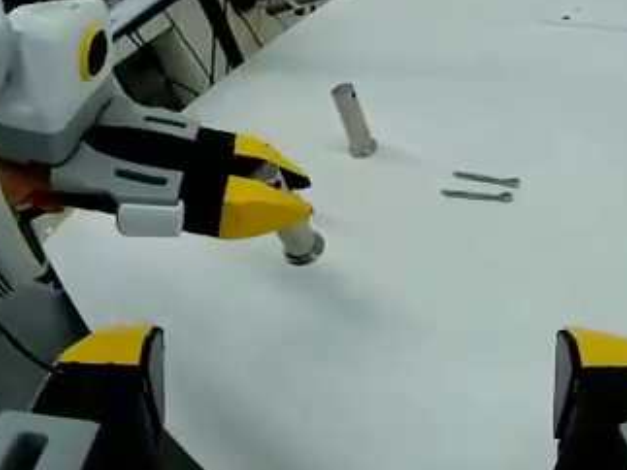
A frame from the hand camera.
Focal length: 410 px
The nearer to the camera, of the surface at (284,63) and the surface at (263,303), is the surface at (263,303).
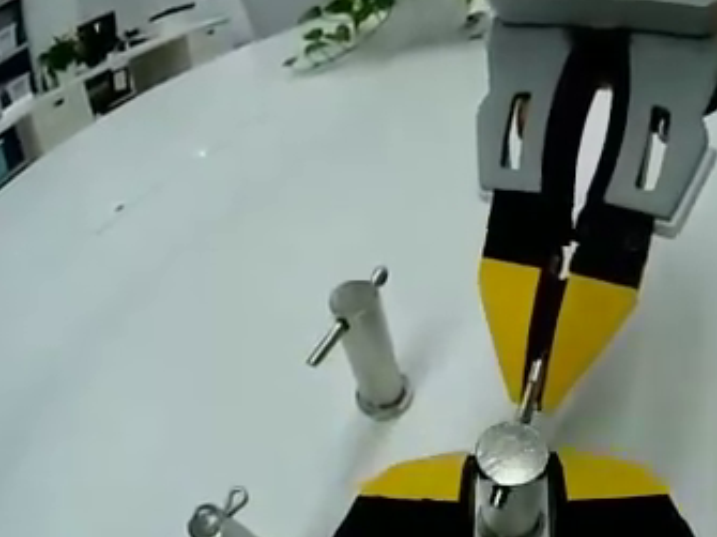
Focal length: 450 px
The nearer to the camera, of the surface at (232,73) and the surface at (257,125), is the surface at (257,125).
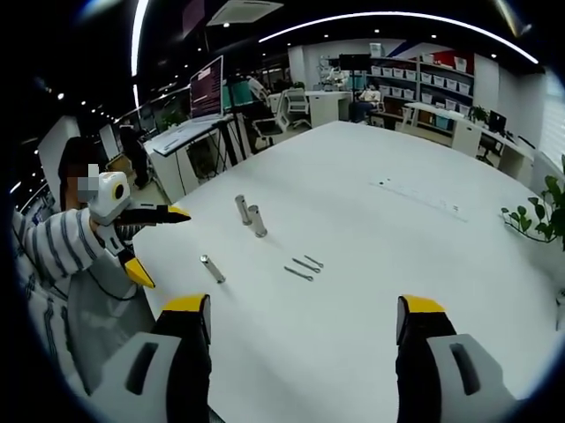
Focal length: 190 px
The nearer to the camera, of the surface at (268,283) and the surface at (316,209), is the surface at (268,283).
